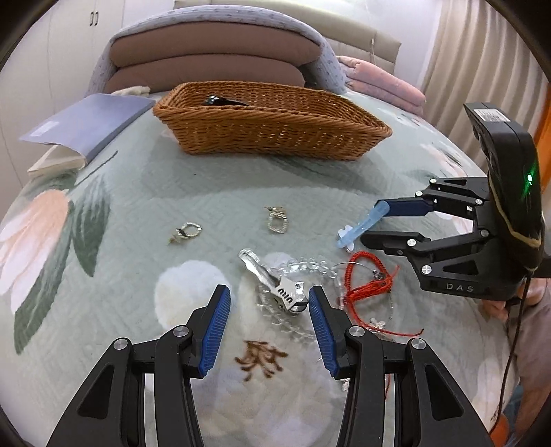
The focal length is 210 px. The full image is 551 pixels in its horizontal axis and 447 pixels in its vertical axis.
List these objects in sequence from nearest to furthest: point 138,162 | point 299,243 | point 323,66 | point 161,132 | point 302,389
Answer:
point 302,389, point 299,243, point 138,162, point 161,132, point 323,66

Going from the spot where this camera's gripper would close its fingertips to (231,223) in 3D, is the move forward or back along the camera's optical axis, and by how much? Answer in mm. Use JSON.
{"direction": "forward", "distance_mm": 33}

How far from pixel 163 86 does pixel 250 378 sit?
659 millimetres

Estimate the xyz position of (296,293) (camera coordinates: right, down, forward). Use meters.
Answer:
(0.015, 0.035, 0.122)

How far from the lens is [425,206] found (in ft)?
0.498

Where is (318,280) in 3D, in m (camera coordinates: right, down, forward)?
(0.032, 0.032, 0.143)

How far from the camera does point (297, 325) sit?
0.120m

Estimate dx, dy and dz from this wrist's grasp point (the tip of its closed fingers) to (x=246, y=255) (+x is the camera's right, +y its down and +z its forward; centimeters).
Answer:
(-1.7, -2.1, 1.5)

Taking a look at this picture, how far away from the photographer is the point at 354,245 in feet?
0.552

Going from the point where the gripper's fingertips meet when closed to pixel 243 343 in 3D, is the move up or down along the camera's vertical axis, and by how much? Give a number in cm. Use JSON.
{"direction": "down", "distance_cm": 2.7}

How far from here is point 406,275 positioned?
15.5cm

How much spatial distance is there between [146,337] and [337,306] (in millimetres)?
123

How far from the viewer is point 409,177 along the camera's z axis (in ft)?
0.920

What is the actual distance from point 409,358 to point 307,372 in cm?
6.5

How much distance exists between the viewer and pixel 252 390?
9.1 cm

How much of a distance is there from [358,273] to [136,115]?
1.409ft

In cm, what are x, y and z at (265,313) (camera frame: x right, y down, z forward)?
(-0.4, 4.7, 12.3)

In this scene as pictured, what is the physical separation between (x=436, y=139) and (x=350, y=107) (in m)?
0.740

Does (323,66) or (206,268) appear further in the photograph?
(323,66)

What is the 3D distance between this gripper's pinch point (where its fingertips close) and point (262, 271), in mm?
14

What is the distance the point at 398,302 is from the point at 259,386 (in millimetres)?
118

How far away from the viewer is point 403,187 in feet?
0.826

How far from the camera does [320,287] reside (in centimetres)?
11.0

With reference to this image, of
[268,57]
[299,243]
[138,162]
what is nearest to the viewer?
[299,243]

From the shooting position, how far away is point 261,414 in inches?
3.24

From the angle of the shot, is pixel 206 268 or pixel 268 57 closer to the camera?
pixel 206 268

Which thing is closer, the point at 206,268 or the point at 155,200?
the point at 206,268
